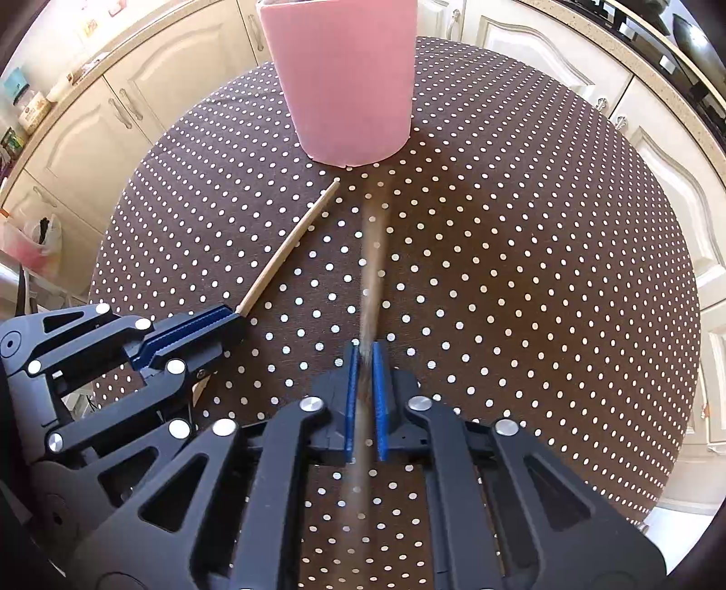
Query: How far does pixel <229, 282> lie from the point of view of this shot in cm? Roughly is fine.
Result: 14 cm
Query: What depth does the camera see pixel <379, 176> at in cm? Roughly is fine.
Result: 16 cm
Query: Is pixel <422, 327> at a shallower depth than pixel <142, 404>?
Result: no
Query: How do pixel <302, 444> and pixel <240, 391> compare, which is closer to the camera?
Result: pixel <302, 444>
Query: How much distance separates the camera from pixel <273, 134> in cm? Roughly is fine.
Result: 18 cm
